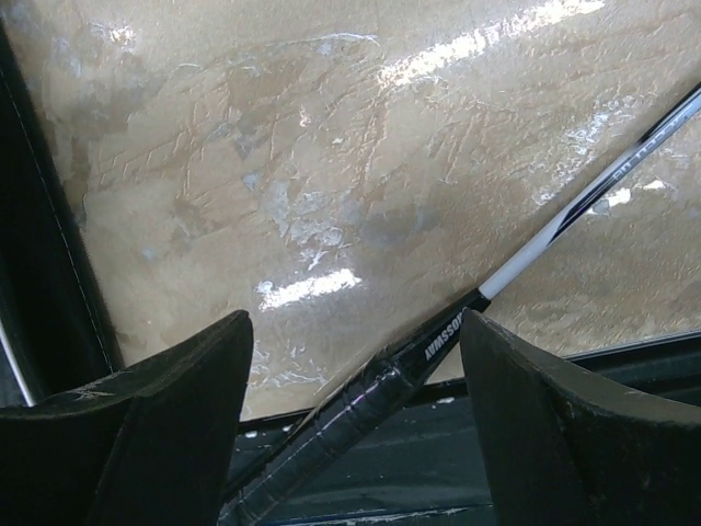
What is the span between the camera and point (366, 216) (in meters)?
0.197

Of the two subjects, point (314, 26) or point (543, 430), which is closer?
point (543, 430)

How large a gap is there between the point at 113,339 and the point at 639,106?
0.287m

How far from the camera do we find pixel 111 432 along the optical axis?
2.56 inches

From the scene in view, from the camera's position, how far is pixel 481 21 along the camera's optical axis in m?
0.165

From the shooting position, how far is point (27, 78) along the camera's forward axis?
219mm

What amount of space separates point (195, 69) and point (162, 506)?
18.4 cm

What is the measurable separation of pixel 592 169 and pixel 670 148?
0.028m

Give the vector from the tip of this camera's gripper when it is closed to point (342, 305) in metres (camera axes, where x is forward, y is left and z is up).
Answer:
(0.063, 0.007, 0.001)

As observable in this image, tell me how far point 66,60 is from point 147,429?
0.714 feet

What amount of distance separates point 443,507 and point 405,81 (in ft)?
0.682

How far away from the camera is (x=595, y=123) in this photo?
6.49 inches

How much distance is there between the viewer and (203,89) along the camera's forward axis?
199 mm

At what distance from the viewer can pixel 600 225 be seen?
0.573ft

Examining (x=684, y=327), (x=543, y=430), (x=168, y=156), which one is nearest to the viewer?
(x=543, y=430)

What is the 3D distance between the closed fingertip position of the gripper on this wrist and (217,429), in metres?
0.057

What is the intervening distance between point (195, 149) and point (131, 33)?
60 millimetres

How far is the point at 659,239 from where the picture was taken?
0.560 feet

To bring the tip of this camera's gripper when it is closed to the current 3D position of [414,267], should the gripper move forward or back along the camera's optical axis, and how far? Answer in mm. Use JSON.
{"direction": "forward", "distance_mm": 49}

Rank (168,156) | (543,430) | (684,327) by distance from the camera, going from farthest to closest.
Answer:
(168,156)
(684,327)
(543,430)

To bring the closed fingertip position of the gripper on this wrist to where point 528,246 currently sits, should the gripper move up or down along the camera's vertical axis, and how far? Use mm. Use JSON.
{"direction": "up", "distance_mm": 27}

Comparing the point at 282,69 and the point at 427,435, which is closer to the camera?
the point at 282,69

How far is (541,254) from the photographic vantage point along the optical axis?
0.602 feet

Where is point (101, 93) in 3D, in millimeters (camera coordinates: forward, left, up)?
(212, 128, 88)

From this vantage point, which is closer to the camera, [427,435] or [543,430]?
[543,430]

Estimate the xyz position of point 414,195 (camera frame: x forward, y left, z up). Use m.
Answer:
(0.189, -0.024, 0.033)

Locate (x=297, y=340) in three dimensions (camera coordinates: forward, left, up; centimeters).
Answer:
(22.4, 3.2, -3.7)
